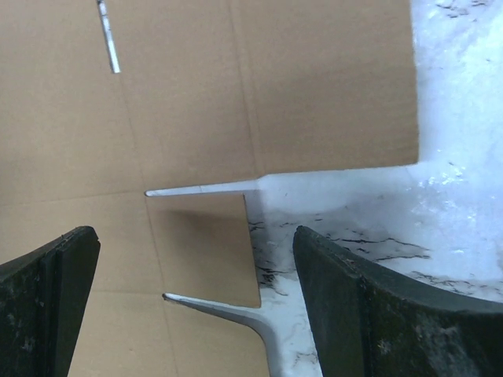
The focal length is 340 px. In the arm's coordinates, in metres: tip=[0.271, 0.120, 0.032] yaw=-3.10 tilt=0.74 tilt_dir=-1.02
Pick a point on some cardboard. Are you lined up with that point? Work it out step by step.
Cardboard: at (261, 88)
Going straight down, the gripper lands at: (211, 221)
Offset right in the picture ≈ 0.023 m
Offset up in the picture ≈ 0.061 m
Picture right, in the arm's axes = (cos(yaw), sin(yaw)) = (cos(-3.10), sin(-3.10)) = (-0.999, -0.042)
Picture up, in the arm's axes = (-sin(yaw), cos(yaw)) = (0.042, -0.999)
Move = offset right × picture right + offset up × picture up = 0.023 × (-0.999, -0.042) + 0.061 × (0.042, -0.999) = (-0.020, -0.062) m
Goal = tip + move = (0.271, 0.120) + (-0.020, -0.062) = (0.251, 0.058) m
Distance to move = √((-0.020)² + (-0.062)²) = 0.065 m
Lined up (within 0.02 m)? 0.065 ≥ 0.02, so no
